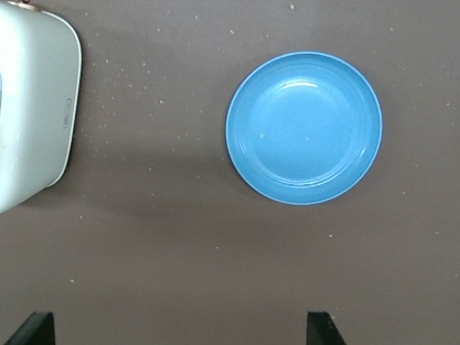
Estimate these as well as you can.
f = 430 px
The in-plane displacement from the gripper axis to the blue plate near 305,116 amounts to 0.14 m to the right and 0.08 m up.
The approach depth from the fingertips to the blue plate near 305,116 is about 0.40 m.
